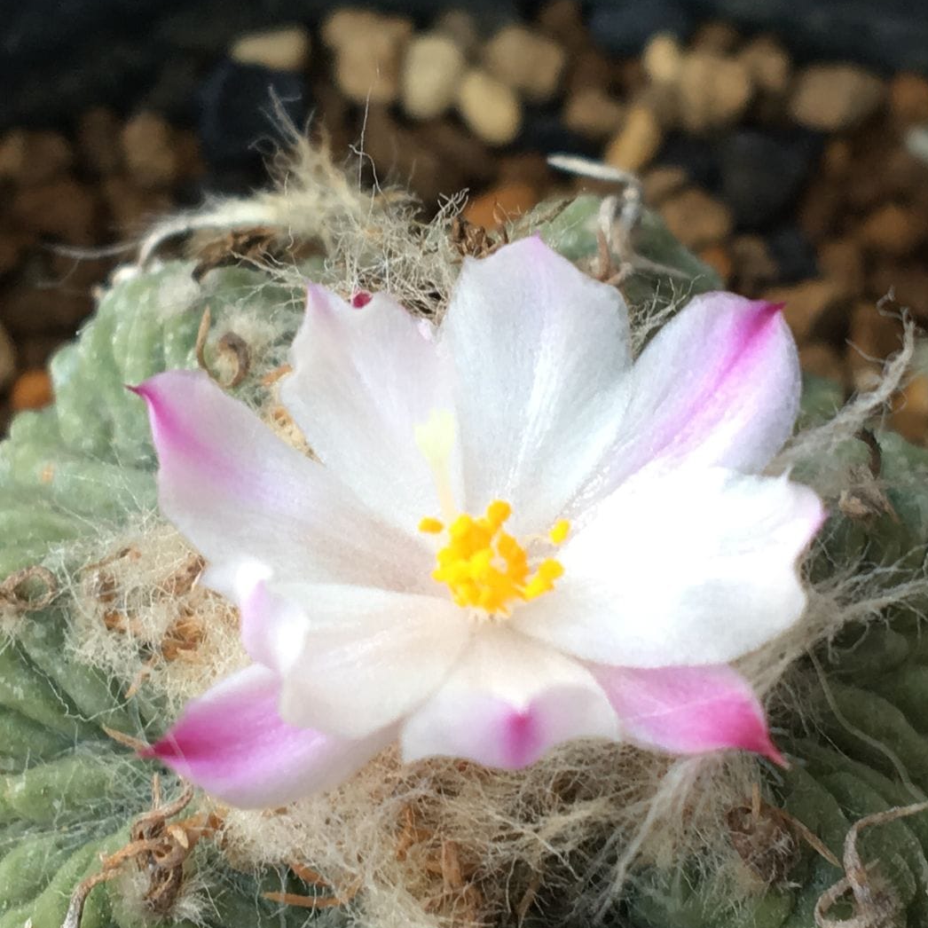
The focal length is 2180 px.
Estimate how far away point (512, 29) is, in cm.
12.0
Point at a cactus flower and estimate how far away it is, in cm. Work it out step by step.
Pixel: (489, 531)
Opposite edges: (207, 585), (787, 436)
Span in the image = sqrt((787 - 207)^2 + (585 - 436)^2) = 599 px
Physical span: about 1.9 cm
Distance = focal length * physical span / span in the image = 2180 * 1.9 / 599 = 6.9 cm
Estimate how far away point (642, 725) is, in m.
0.07
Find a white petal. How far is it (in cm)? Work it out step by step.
Pixel: (678, 569)
Opposite edges: (515, 628), (823, 515)
Span in the image = sqrt((823 - 515)^2 + (628 - 515)^2) = 328 px
Physical span: about 1.0 cm
Distance = focal length * physical span / span in the image = 2180 * 1.0 / 328 = 6.6 cm
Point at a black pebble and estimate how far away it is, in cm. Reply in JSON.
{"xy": [247, 113], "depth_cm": 11.6}
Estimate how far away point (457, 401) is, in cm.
7.3
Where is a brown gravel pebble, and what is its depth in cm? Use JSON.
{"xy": [835, 97], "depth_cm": 11.8}
